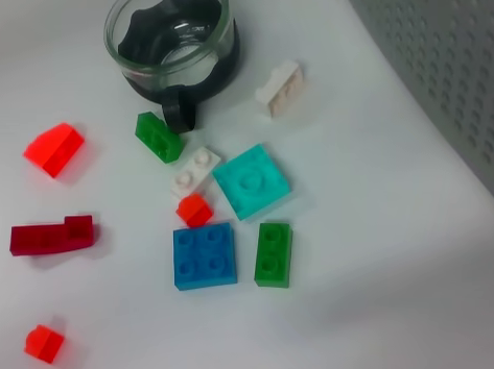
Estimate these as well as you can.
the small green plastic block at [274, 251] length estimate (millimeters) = 32
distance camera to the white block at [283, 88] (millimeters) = 360
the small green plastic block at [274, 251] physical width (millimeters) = 17
